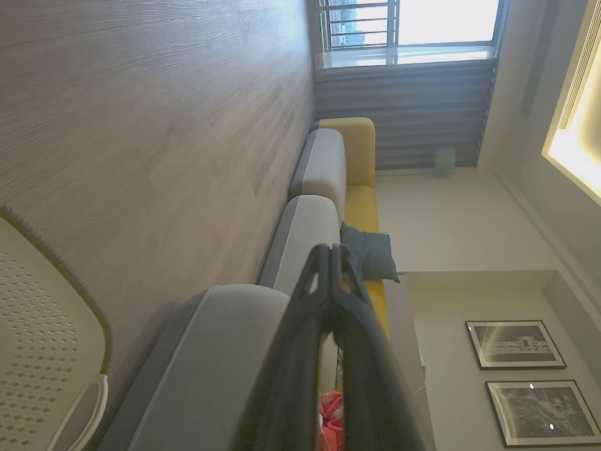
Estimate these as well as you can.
Out of the teal pillow seen at <371, 253> and the basket seen at <15, 301>, the one further from the camera is the teal pillow.
The real-world distance between the point at <197, 431> and the teal pillow seen at <371, 253> is approximately 1.68 m.
Looking through the camera, the point at <179, 170> is about 0.88 m away.
From the lens, the sofa seen at <315, 207> is about 1.79 m away.
The estimated depth of the point at <567, 210> from the camera is 2.53 m.
Comparing how far the point at <593, 160> and the point at <424, 98> are from the camera, the nearer is the point at <593, 160>.
The distance from the sofa seen at <315, 207> to the basket seen at <15, 301> is 1.47 m.
From where the picture was taken, the point at <150, 63> is about 0.75 m away.
